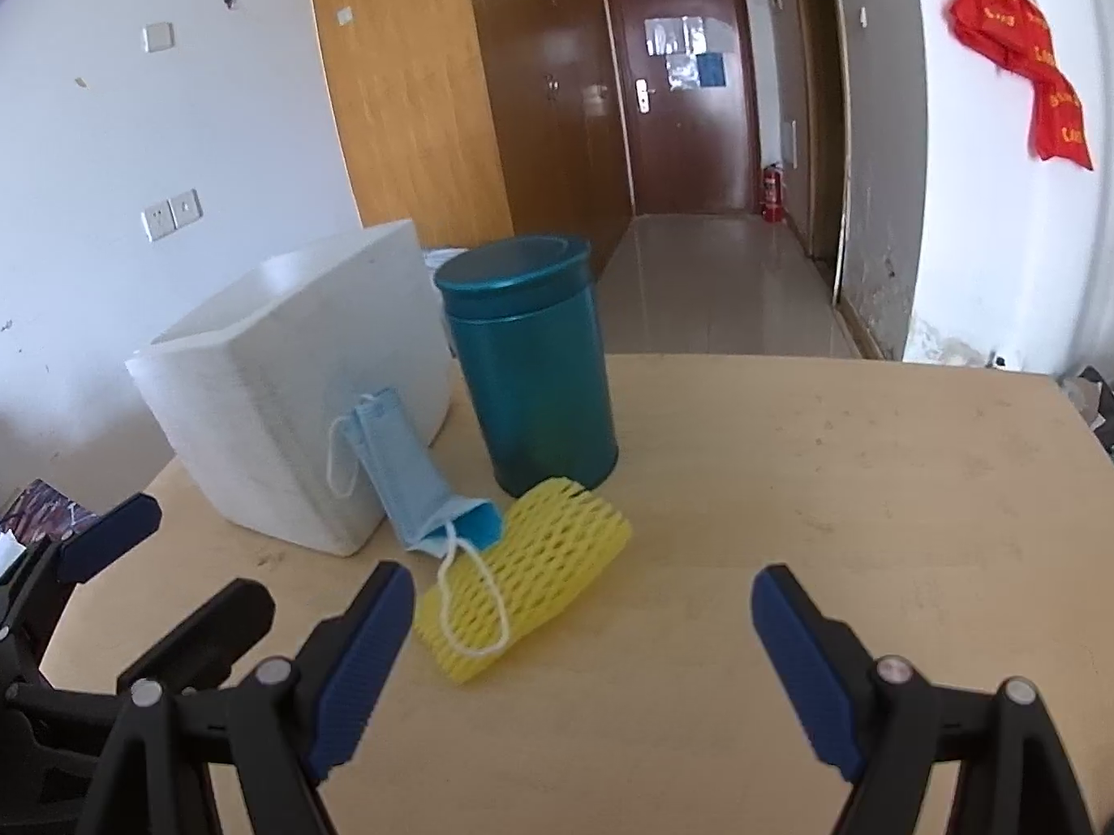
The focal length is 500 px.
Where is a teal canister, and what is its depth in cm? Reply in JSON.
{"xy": [520, 298], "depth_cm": 22.9}
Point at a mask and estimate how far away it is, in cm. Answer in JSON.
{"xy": [443, 521], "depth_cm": 23.9}
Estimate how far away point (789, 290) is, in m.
2.23
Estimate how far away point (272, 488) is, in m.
0.26
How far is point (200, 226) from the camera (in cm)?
91.0
